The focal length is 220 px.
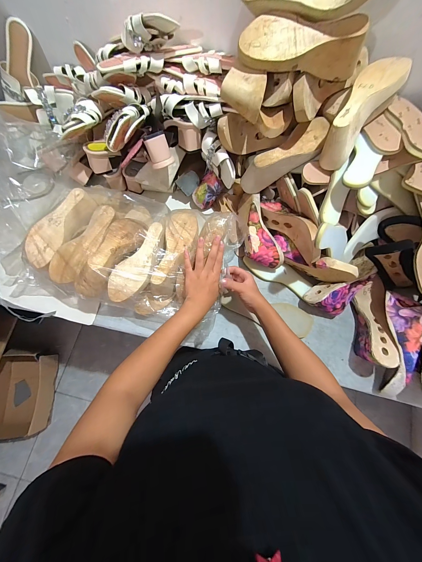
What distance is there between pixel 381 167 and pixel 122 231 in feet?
1.911

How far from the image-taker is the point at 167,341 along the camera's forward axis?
399 millimetres

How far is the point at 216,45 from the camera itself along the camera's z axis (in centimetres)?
53.8

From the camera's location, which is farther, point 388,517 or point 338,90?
point 338,90

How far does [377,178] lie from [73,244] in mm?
686

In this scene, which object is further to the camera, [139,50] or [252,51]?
[139,50]

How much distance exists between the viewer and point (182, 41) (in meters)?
0.530

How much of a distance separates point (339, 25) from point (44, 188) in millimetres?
766

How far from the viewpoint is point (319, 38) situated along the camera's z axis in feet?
1.222

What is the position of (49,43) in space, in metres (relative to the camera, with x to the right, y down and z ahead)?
(-0.459, -0.673, 0.623)

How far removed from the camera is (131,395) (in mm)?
325

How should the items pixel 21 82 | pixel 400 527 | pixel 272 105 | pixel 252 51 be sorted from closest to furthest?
1. pixel 400 527
2. pixel 252 51
3. pixel 272 105
4. pixel 21 82

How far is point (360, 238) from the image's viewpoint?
574 millimetres

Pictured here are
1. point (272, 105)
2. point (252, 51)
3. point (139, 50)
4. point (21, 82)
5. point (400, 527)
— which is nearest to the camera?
point (400, 527)

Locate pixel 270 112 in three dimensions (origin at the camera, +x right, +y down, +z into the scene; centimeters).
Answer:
(12.5, -35.4, 46.0)

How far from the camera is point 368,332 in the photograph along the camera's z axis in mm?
520

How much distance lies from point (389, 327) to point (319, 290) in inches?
6.62

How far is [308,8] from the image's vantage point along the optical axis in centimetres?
36.2

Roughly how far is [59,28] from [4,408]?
164.1 centimetres

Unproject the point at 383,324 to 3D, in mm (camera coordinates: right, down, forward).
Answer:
(413, 103, 526)

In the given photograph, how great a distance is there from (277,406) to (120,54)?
0.771 meters

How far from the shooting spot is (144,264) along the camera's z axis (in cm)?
48.4

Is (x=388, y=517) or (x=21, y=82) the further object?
(x=21, y=82)
